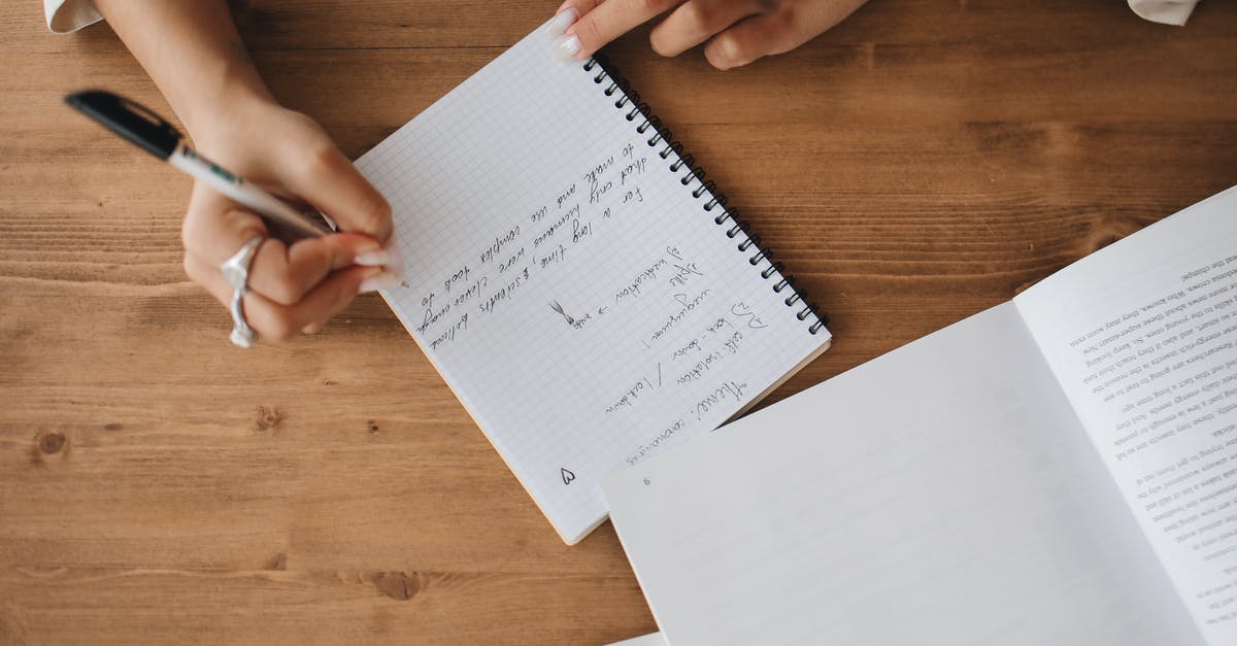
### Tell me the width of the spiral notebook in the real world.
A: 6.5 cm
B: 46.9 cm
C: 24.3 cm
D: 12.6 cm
D

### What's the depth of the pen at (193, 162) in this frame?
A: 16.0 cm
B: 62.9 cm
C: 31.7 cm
C

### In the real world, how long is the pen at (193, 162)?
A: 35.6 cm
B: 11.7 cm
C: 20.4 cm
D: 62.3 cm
B

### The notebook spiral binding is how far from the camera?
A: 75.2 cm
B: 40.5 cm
B

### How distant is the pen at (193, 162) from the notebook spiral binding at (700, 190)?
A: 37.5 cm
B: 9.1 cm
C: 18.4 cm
C

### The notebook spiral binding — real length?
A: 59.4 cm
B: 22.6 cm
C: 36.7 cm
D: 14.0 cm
D

